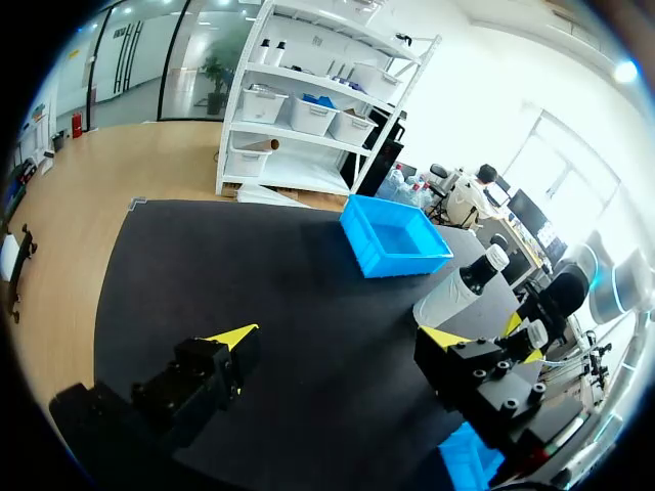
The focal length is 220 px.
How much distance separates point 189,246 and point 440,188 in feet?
8.299

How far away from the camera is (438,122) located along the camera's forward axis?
6.436ft

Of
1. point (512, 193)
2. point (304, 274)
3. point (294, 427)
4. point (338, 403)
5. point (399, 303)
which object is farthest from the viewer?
point (512, 193)

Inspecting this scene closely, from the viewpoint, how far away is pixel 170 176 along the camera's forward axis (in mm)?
1368

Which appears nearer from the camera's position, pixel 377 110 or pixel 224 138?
pixel 224 138

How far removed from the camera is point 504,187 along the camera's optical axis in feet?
7.202

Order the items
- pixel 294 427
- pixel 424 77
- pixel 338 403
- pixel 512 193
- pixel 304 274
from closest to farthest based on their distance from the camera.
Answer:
1. pixel 294 427
2. pixel 338 403
3. pixel 304 274
4. pixel 424 77
5. pixel 512 193

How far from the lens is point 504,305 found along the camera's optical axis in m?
0.571

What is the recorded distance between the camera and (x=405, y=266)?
0.410m

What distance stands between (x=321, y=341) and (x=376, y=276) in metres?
0.174

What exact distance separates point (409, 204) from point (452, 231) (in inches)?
48.00

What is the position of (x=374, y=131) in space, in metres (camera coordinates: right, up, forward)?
(0.305, 0.979, 1.576)

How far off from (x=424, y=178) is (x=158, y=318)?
279.1 centimetres

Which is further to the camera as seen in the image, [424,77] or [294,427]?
[424,77]

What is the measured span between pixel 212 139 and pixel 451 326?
8.879ft

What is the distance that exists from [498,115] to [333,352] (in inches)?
130.96

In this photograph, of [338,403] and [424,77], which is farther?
[424,77]

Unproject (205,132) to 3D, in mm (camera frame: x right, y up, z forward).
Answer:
(-1634, 1453, 2010)

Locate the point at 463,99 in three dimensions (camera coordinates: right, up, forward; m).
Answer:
(1.463, 1.743, 1.728)

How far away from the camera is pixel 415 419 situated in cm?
23.5

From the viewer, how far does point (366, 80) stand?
1141mm

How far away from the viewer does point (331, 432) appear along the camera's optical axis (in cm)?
19.4

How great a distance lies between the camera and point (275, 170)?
5.297 feet
